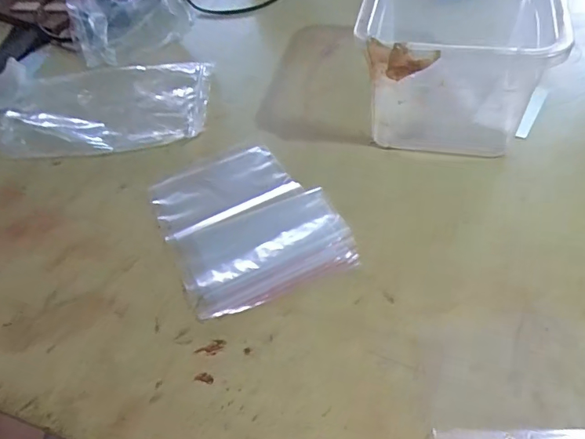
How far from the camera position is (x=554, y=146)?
490mm

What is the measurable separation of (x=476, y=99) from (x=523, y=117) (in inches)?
2.32

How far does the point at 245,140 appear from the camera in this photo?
1.827 feet

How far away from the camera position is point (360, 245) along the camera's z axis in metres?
0.429

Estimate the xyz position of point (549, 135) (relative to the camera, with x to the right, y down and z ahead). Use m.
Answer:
(0.273, -0.089, 0.507)

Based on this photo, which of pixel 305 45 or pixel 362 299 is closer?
pixel 362 299

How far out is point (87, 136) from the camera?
1.879ft

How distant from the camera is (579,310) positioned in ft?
1.209

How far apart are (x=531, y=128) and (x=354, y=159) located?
19.4 centimetres

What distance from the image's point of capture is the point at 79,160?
0.568 metres

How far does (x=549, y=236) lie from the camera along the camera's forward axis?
1.374ft

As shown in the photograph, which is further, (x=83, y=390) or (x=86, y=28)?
(x=86, y=28)

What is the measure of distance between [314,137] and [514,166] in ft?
0.700

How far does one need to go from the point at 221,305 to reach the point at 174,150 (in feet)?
0.739

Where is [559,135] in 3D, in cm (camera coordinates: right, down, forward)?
(28.1, -8.8, 50.2)

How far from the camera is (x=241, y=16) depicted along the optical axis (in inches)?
30.24

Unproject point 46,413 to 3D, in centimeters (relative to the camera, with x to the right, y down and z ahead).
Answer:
(-18.3, 14.5, 35.4)

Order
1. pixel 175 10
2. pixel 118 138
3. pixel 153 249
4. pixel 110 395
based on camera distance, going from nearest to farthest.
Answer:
pixel 110 395, pixel 153 249, pixel 118 138, pixel 175 10

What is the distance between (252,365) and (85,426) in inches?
5.08

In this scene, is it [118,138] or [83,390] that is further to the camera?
[118,138]

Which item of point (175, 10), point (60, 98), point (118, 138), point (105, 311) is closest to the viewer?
point (105, 311)

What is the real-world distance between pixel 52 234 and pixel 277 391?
28.8 cm

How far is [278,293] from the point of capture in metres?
0.408
